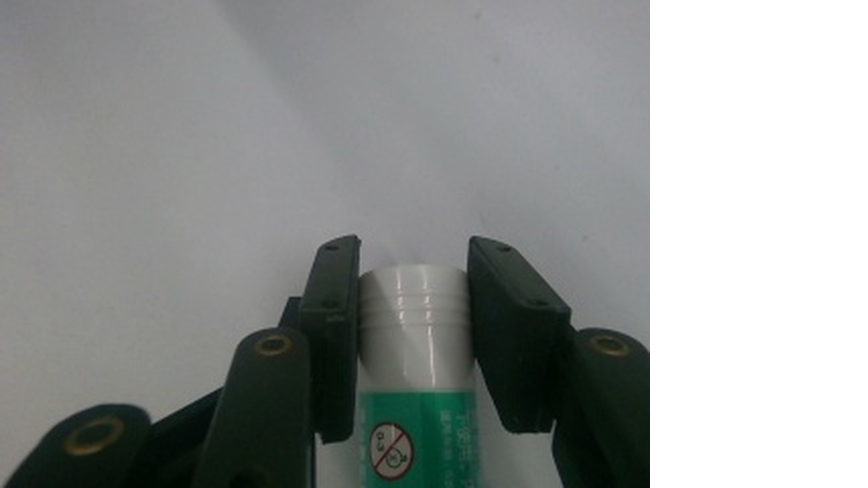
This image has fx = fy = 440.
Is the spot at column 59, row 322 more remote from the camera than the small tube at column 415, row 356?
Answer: yes
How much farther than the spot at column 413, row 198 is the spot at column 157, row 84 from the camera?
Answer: Just about 2.5 cm.
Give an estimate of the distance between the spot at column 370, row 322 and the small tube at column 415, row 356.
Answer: About 1.1 cm.
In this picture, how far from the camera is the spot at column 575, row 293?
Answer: I'd estimate 11.5 cm.
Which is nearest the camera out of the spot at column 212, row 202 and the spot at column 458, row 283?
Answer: the spot at column 458, row 283
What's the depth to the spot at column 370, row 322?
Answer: I'd estimate 8.3 cm.
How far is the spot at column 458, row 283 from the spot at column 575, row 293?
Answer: Just about 5.2 cm.
